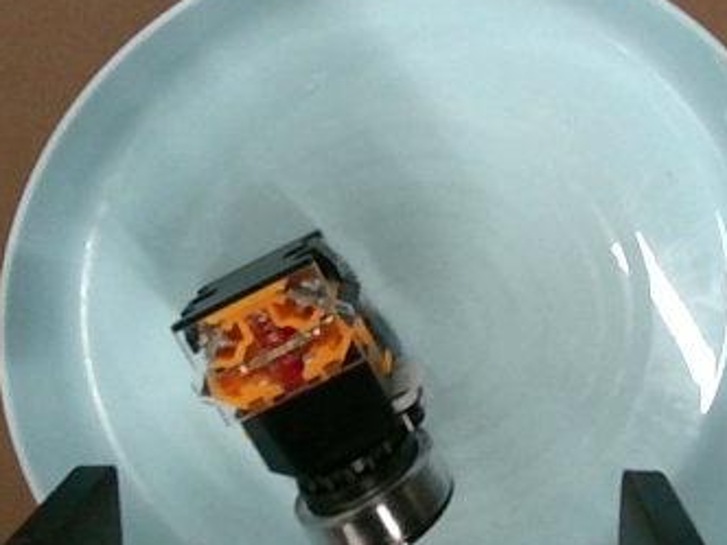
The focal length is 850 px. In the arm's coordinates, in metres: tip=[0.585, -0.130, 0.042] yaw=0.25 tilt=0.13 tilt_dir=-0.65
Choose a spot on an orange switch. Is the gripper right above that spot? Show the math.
Orange switch: pixel (309, 395)
Spot straight below the gripper: (368, 475)
Error right in the picture ≈ -0.012 m
Error up in the picture ≈ 0.018 m
Picture right, in the arm's axes = (cos(yaw), sin(yaw)) = (cos(0.25), sin(0.25)) = (0.969, 0.247)
Picture up, in the arm's axes = (-sin(yaw), cos(yaw)) = (-0.247, 0.969)
Move = error right · picture right + error up · picture up = -0.012 · (0.969, 0.247) + 0.018 · (-0.247, 0.969) = (-0.016, 0.014) m
Goal = tip + move = (0.585, -0.130) + (-0.016, 0.014) = (0.569, -0.116) m
Length of the move = √((-0.016)² + 0.014²) = 0.021 m
Lined up (within 0.02 m)? 0.021 ≥ 0.02, so no
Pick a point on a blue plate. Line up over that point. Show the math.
Blue plate: pixel (441, 53)
Spot straight below the gripper: (368, 475)
Error right in the picture ≈ 0.019 m
Error up in the picture ≈ 0.088 m
Picture right, in the arm's axes = (cos(yaw), sin(yaw)) = (cos(0.25), sin(0.25)) = (0.969, 0.247)
Picture up, in the arm's axes = (-sin(yaw), cos(yaw)) = (-0.247, 0.969)
Move = error right · picture right + error up · picture up = 0.019 · (0.969, 0.247) + 0.088 · (-0.247, 0.969) = (-0.003, 0.090) m
Goal = tip + move = (0.585, -0.130) + (-0.003, 0.090) = (0.582, -0.040) m
Length of the move = √((-0.003)² + 0.090²) = 0.090 m
Lined up to begin with (within 0.02 m)? 0.090 ≥ 0.02, so no
